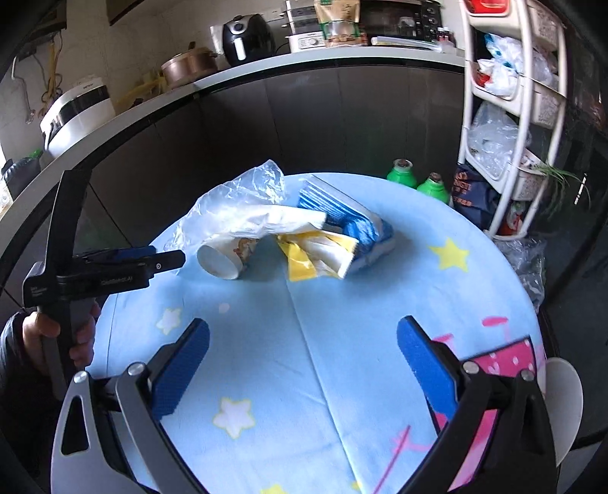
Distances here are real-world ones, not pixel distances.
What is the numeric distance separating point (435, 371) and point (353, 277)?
16.0 centimetres

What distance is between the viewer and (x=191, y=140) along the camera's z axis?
813 millimetres

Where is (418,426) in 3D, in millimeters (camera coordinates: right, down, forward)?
(85, 130, 123)

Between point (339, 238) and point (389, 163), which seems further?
point (389, 163)

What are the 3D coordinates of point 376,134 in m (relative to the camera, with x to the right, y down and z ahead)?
(0.320, -0.535, 0.927)

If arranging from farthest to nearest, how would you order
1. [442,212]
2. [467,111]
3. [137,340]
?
[467,111] > [442,212] > [137,340]

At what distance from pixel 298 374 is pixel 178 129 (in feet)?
3.06

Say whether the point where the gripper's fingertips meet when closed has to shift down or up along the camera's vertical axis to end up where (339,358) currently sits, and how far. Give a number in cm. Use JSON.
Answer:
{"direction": "down", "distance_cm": 5.0}

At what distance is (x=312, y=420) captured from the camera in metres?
0.14

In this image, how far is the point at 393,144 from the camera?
3.140 feet

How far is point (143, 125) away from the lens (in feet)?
1.75

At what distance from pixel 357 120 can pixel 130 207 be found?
36.46 inches

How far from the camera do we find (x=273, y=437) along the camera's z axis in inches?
5.43

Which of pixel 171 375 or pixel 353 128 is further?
pixel 353 128

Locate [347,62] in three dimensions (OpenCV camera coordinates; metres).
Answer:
(0.169, -0.765, 0.697)

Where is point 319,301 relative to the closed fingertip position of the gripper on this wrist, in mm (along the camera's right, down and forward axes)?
(12, 9, 89)

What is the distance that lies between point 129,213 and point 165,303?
458mm

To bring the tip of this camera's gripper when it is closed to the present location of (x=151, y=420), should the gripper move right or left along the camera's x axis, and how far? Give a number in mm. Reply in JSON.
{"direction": "left", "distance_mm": 43}

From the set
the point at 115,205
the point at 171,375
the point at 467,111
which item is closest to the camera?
the point at 171,375

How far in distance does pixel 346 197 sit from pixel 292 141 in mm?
893

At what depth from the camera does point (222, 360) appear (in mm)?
191

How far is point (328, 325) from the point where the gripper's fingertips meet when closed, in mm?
78

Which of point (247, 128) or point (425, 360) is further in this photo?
point (247, 128)

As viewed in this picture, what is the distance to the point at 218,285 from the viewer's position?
25.3cm

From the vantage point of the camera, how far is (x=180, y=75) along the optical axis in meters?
0.75

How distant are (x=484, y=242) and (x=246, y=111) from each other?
3.312 ft

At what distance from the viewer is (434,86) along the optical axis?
2.326ft
